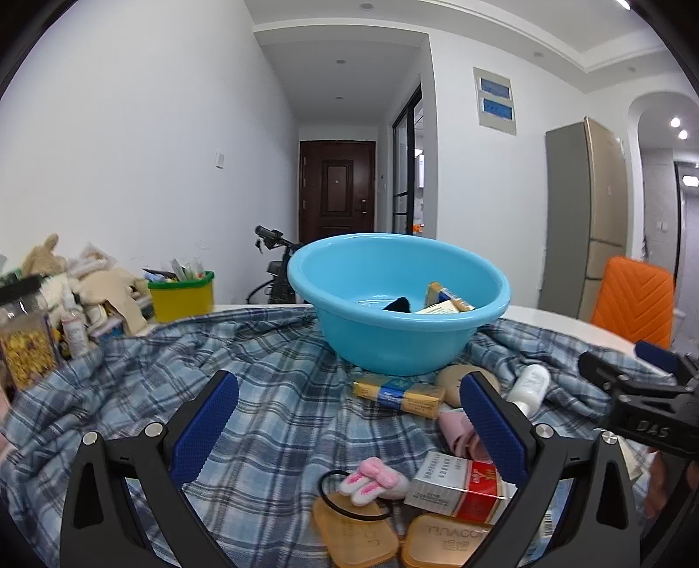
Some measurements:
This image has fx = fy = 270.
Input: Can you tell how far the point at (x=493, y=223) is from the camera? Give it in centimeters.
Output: That's 157.2 cm.
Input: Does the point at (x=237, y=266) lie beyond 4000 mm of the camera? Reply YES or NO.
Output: NO
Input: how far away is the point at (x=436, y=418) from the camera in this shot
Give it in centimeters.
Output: I'd estimate 23.3 cm.
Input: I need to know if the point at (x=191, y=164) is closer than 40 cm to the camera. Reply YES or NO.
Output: NO
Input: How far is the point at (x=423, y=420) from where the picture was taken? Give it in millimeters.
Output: Roughly 233 mm from the viewpoint.
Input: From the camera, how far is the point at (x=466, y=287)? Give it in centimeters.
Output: Close to 40.5 cm.
